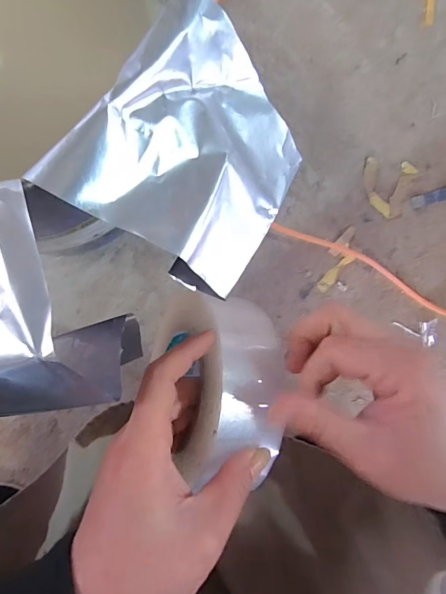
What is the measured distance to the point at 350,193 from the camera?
597mm

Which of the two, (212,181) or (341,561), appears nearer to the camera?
(212,181)

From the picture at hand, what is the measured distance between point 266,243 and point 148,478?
0.436 m

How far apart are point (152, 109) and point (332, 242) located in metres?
0.477

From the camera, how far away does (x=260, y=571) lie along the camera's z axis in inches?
10.54

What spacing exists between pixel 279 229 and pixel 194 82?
0.405m

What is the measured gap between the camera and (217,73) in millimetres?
181

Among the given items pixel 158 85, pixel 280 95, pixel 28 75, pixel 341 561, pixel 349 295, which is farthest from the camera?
pixel 349 295

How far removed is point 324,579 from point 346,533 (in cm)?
3.3

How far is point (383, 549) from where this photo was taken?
233mm

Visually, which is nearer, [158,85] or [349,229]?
[158,85]

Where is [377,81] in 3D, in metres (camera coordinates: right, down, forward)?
(0.255, -0.359, 0.593)

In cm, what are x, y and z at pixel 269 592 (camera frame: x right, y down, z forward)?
(3.1, 20.3, 26.6)

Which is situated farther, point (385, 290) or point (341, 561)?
point (385, 290)

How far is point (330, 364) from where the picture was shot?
188 millimetres

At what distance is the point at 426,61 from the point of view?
604 millimetres

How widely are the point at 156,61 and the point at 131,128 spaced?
0.107ft

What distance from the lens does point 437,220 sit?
62.7cm

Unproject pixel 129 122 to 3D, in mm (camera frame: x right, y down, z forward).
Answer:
(-42, -79, 155)

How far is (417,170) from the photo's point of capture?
2.013 feet

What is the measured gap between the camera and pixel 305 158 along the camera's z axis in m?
0.565

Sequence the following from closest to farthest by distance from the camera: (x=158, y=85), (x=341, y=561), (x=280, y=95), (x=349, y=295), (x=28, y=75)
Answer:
(x=158, y=85)
(x=341, y=561)
(x=28, y=75)
(x=280, y=95)
(x=349, y=295)

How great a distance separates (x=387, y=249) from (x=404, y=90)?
270 millimetres
